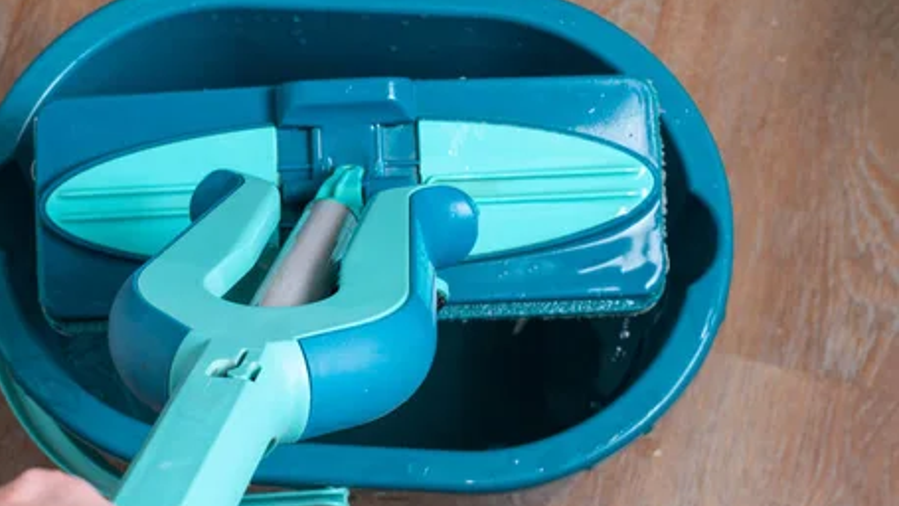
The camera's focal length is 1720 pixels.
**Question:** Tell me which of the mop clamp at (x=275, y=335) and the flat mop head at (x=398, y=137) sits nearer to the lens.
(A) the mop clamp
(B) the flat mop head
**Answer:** A

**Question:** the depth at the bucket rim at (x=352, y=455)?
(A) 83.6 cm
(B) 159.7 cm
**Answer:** A

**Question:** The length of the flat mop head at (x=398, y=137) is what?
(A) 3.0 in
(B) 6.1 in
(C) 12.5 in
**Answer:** C

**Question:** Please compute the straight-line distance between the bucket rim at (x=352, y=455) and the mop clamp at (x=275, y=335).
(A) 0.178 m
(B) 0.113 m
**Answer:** A

